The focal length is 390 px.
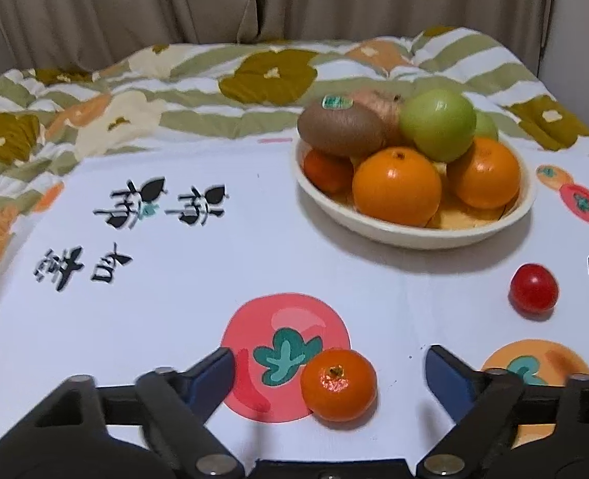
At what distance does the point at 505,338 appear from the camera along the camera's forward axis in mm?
204

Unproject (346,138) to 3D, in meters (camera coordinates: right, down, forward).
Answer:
(0.034, -0.069, 0.254)

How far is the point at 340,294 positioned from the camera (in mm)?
240

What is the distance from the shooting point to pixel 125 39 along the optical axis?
1.231 m

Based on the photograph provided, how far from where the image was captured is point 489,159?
254mm

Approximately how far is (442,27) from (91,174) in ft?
3.633

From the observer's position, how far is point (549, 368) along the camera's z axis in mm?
184

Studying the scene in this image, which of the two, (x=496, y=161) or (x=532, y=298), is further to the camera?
(x=496, y=161)

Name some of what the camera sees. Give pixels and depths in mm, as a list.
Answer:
- white cloth (181, 310): 242 mm
- cream bowl (517, 211): 234 mm
- cherry tomato (532, 288): 204 mm
- small mandarin (338, 386): 168 mm

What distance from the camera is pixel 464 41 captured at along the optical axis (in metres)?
0.938

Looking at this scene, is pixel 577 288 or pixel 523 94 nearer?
pixel 577 288

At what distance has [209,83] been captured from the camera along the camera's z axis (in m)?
0.955

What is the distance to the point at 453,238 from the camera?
0.728ft

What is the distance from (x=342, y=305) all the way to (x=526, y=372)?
12.0 centimetres

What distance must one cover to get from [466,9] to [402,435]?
145.0 cm

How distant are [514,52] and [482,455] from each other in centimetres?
156.9

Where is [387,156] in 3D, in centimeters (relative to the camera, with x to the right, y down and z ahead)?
(6.1, -5.6, 25.0)

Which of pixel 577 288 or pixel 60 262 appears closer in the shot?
pixel 577 288
